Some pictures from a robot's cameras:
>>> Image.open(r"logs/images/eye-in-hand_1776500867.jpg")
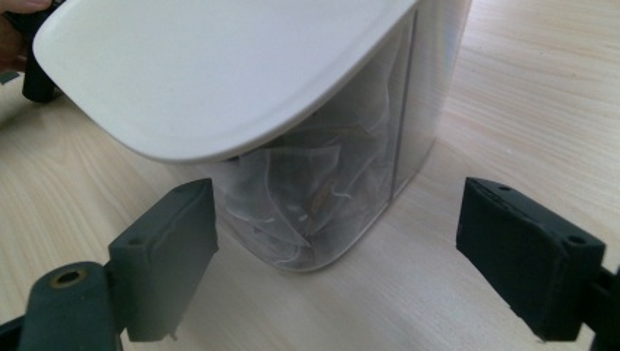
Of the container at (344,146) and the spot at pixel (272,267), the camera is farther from the spot at pixel (272,267).
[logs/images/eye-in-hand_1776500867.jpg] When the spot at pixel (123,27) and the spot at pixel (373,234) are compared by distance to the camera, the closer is the spot at pixel (123,27).
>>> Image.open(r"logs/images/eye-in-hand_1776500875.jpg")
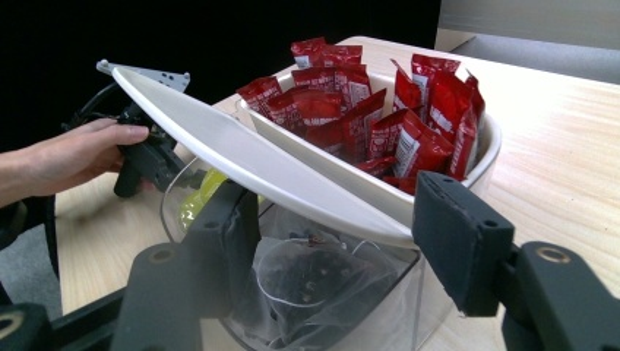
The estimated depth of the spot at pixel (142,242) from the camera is 33.8 cm.
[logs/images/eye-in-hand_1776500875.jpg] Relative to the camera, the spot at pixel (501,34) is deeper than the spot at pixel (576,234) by 122.5 cm.
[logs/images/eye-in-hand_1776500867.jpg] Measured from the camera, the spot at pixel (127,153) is 26.1 cm away.
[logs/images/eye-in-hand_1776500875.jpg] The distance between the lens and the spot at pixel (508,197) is 28.4 cm.
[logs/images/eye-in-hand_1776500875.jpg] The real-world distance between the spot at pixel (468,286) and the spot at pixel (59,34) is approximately 98.0 cm.
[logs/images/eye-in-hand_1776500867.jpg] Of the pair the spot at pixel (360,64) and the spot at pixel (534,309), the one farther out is the spot at pixel (360,64).
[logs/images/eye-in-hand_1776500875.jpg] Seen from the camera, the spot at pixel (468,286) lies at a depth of 7.5 cm.
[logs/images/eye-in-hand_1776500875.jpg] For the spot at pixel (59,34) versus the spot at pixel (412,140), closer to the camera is the spot at pixel (412,140).
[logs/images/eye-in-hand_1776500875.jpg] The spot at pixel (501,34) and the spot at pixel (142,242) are 173.0 cm apart.
